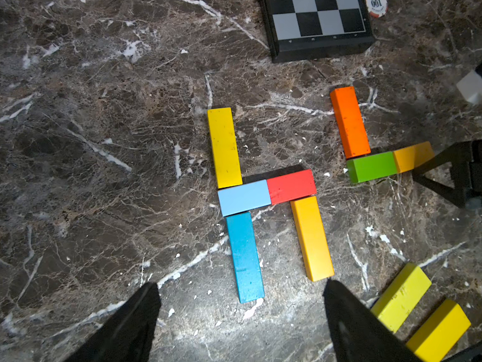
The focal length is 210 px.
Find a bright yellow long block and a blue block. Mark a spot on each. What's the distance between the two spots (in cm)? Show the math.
Bright yellow long block: pixel (305, 208), depth: about 25.7 cm
Blue block: pixel (251, 290), depth: about 23.6 cm
Difference across the image: about 10.6 cm
Depth difference = 25.7 - 23.6 = 2.1 cm
Straight-line distance = sqrt(difference across the image^2 + depth difference^2) = sqrt(10.6^2 + 2.1^2) = 10.8 cm
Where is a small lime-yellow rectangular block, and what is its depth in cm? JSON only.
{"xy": [393, 307], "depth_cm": 25.8}
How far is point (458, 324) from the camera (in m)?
0.268
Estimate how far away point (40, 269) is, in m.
0.222
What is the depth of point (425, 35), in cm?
33.9
